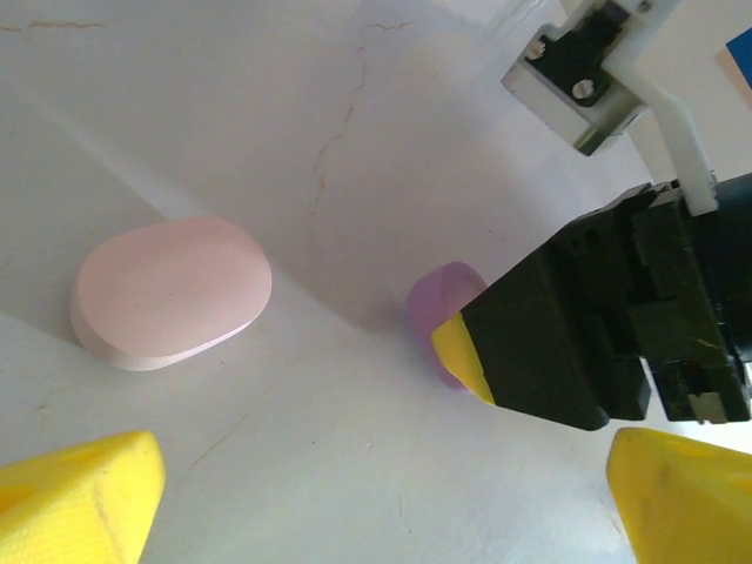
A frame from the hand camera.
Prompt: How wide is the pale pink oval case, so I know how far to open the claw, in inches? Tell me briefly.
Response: About 1.6 inches, judging by the image.

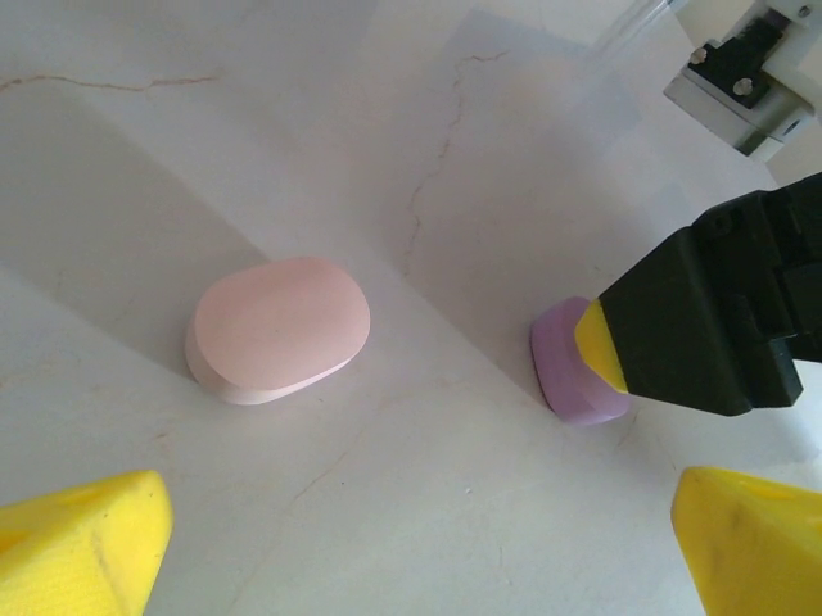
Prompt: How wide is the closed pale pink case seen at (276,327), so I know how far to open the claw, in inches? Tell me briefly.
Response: About 1.6 inches, judging by the image.

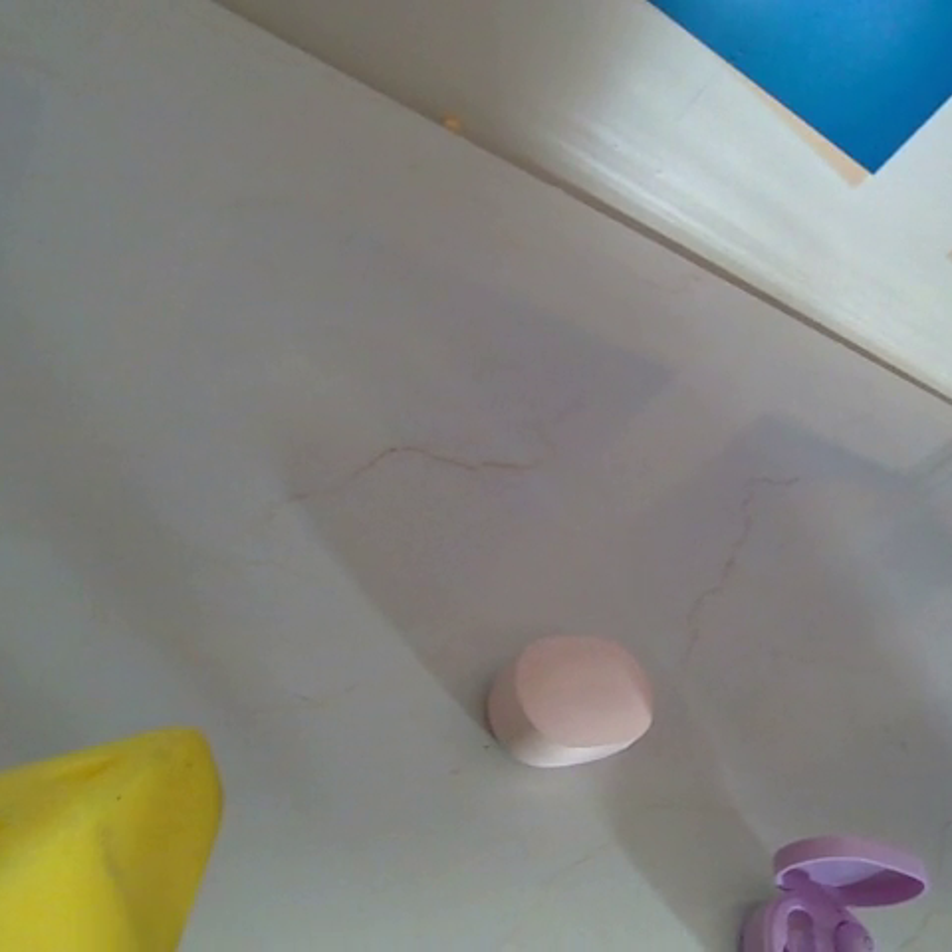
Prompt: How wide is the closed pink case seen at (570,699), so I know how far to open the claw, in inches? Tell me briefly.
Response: About 2.3 inches, judging by the image.

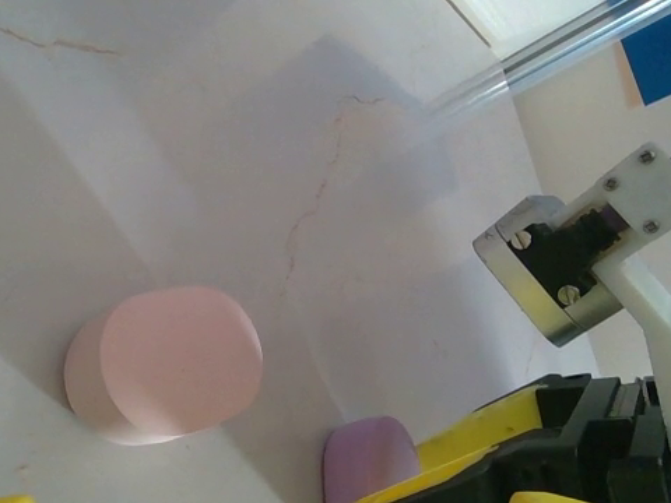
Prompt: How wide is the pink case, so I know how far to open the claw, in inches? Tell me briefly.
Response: About 1.5 inches, judging by the image.

